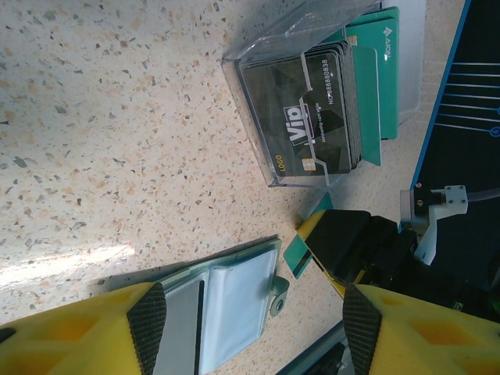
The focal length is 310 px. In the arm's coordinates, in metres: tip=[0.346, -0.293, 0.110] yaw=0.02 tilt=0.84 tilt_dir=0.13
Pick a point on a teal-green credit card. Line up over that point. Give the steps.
Teal-green credit card: pixel (379, 35)
Spot straight below the gripper: (112, 205)
Error right in the image ≈ 0.152 m
Error up in the image ≈ 0.081 m
Image right, in the arm's axes = (cos(yaw), sin(yaw)) = (cos(0.02), sin(0.02)) = (1.000, 0.020)
Image up, in the arm's axes = (-sin(yaw), cos(yaw)) = (-0.020, 1.000)
Move = error right * image right + error up * image up = 0.152 * (1.000, 0.020) + 0.081 * (-0.020, 1.000) = (0.150, 0.084) m
Target = tip + move = (0.346, -0.293) + (0.150, 0.084) = (0.496, -0.209) m
Length of the move = sqrt(0.150^2 + 0.084^2) = 0.172 m
Lined up to begin with (within 0.02 m)? 0.172 >= 0.02, so no
